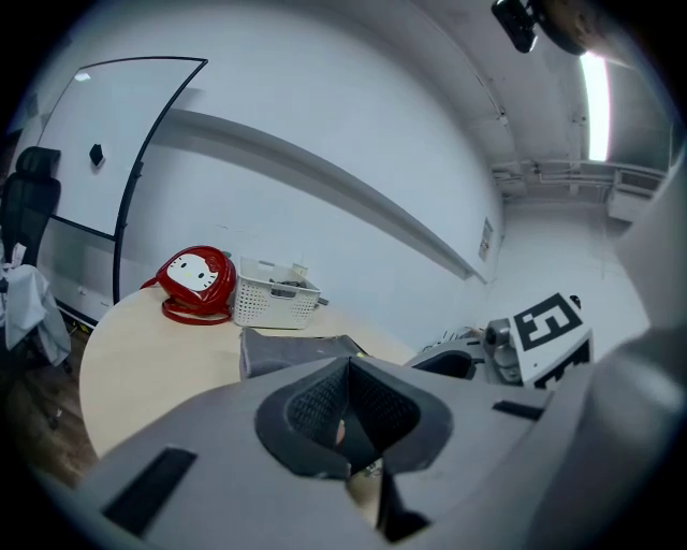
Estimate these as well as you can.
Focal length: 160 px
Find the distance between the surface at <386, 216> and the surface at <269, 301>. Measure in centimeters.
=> 102.9 centimeters
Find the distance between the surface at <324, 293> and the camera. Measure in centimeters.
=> 106.0 centimeters
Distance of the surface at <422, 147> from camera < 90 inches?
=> yep
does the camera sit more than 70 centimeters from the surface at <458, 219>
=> yep
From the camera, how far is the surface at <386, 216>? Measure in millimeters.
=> 1142 millimeters
